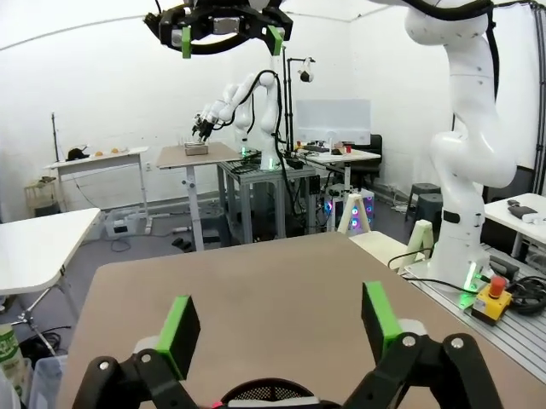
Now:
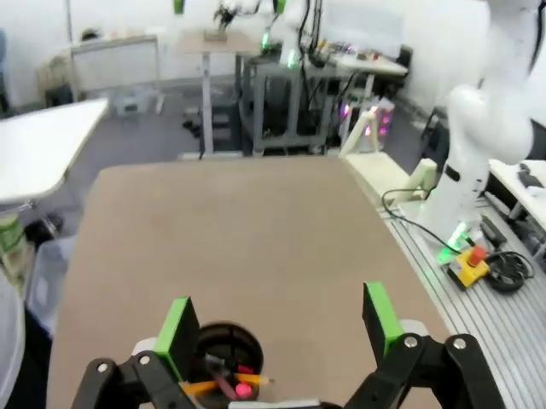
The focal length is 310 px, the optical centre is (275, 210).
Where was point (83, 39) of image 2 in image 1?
[69, 159]
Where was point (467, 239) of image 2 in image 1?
[481, 278]
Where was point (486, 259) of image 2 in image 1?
[506, 289]
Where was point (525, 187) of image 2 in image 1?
[520, 217]
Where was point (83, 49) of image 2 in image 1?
[69, 166]
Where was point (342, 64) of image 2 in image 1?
[319, 161]
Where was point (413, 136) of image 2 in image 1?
[397, 221]
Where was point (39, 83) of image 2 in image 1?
[28, 200]
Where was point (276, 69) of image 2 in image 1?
[258, 175]
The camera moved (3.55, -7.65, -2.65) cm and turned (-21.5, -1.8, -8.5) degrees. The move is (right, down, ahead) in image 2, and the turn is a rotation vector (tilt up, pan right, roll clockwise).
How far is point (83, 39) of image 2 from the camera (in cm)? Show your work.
In image 1: (69, 159)
Lens distortion: too large to triangulate
Depth by eye ≈ 255.4 cm
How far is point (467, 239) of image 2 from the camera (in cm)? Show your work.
In image 1: (481, 278)
Lens distortion: too large to triangulate
Depth by eye ≈ 71.1 cm
